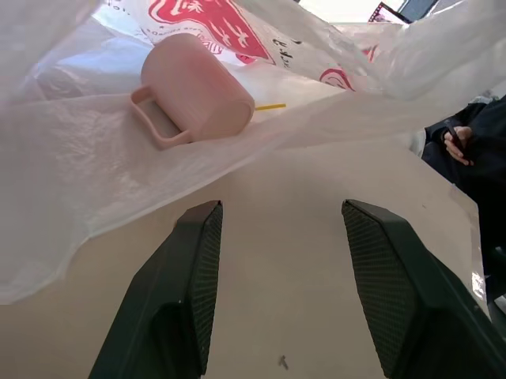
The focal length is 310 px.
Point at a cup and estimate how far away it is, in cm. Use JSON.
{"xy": [208, 104], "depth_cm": 22.9}
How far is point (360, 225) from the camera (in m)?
0.086
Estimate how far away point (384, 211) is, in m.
0.086
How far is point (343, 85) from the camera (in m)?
0.224
